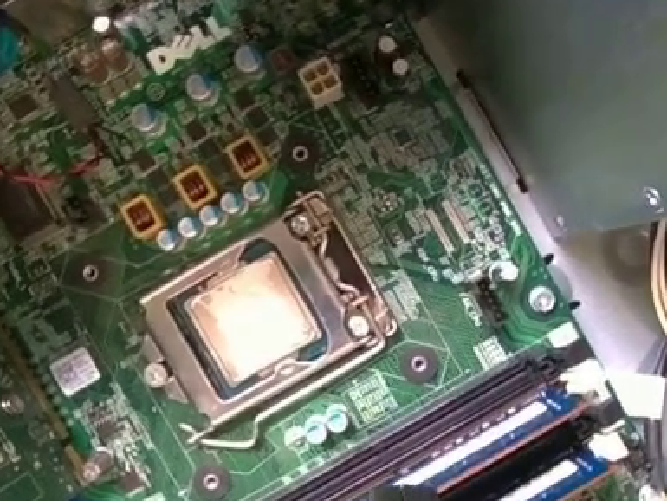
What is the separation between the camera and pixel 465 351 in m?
0.21

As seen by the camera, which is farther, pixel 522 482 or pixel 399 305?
pixel 399 305

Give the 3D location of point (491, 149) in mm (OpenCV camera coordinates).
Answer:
(51, -32, 221)

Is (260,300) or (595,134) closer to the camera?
(595,134)

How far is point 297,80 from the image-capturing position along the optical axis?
0.708 ft

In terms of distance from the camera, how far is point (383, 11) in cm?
21.7

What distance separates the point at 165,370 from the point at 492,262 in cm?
10.6

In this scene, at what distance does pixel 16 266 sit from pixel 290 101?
0.10 metres

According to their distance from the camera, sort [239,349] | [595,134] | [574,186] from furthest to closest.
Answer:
1. [239,349]
2. [574,186]
3. [595,134]

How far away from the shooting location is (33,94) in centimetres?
21.6

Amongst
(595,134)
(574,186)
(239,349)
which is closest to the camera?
(595,134)

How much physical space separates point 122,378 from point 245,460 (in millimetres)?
46

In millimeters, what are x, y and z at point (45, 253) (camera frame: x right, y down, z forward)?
(-89, 1, 214)

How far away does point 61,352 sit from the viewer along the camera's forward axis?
21.3 cm

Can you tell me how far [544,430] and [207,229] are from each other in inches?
4.56

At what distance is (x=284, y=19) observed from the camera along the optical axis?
0.711 feet

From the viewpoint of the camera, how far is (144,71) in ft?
0.71

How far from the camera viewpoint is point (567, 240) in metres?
0.22

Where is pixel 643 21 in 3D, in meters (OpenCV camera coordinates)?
(0.054, -0.039, 0.120)

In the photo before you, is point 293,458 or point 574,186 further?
point 293,458

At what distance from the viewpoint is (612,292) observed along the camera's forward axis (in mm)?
222

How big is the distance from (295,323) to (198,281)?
32 mm

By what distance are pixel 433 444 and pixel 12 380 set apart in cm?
12.6
